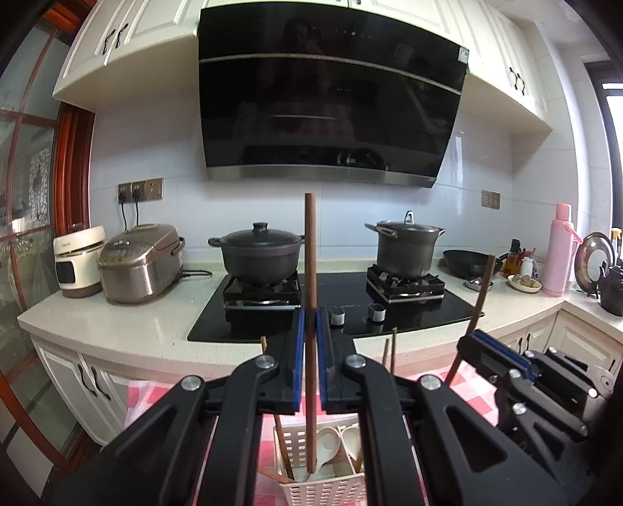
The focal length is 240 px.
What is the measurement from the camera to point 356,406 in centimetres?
6.7

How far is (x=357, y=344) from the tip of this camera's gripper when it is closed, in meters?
0.403

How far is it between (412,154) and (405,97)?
0.231 metres

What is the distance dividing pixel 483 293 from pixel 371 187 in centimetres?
92.1

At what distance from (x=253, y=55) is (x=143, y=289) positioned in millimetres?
773

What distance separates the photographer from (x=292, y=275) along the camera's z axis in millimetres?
714

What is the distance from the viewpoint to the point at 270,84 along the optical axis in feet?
1.948

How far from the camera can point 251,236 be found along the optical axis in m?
0.641

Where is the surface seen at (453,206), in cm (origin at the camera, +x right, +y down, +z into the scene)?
(72.0, -25.2, 104.3)

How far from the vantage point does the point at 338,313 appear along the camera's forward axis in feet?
1.783

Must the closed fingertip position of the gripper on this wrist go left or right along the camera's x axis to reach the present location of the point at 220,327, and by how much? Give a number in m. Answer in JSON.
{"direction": "left", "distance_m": 0.215}

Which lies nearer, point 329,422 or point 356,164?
point 329,422

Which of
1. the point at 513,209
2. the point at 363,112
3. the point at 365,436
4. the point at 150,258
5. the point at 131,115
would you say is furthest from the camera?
the point at 513,209

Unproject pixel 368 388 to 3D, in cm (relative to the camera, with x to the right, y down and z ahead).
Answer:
(1.8, 4.2, 6.6)

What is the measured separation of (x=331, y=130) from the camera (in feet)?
2.386

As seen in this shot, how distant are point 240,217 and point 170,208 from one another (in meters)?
0.316

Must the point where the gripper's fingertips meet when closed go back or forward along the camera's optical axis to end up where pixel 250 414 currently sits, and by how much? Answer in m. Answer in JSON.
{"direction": "back", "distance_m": 0.074}

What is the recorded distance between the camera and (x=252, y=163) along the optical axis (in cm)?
78.1

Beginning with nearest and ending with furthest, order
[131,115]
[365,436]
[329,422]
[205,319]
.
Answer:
1. [365,436]
2. [329,422]
3. [205,319]
4. [131,115]

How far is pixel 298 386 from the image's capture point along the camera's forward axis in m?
0.073

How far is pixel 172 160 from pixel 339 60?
0.754 m

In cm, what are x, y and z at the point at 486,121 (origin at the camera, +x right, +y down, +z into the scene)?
(101.6, -77.9, 94.5)

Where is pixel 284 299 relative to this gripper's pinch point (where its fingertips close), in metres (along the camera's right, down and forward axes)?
(-0.070, 0.084, 0.516)

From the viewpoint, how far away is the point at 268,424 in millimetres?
367

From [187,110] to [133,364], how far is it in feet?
3.149

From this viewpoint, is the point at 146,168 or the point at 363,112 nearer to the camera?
the point at 363,112

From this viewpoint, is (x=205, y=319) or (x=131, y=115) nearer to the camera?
(x=205, y=319)
